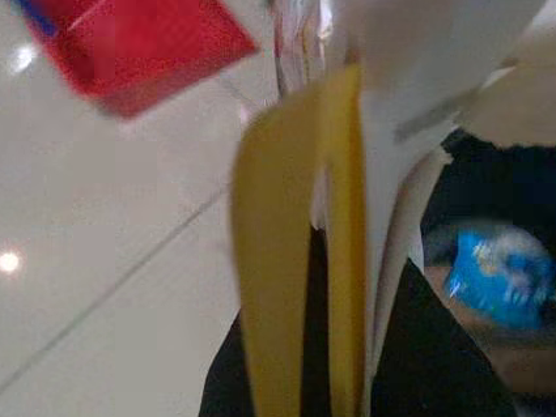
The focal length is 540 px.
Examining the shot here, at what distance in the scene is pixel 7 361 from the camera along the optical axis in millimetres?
681

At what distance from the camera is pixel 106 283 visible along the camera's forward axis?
0.697m

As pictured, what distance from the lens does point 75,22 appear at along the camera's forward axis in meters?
0.807

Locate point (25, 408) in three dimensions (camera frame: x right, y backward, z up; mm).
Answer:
(-314, -665, -249)

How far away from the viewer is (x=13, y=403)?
26.27 inches

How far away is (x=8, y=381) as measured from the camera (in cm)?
67.5

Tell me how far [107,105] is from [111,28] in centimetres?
13.3

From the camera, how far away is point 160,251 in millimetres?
700

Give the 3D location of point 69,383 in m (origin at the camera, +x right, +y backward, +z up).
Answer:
(-0.260, -0.669, -0.219)

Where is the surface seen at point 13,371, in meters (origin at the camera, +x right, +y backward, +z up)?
(-0.335, -0.678, -0.207)

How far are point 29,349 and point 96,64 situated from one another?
0.408m

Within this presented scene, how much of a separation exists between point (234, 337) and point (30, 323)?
71.2 cm

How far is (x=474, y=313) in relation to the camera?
2.033 feet

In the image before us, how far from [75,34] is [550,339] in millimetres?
760

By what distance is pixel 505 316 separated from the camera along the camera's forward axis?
60.7 centimetres

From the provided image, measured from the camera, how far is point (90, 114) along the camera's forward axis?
0.764 m
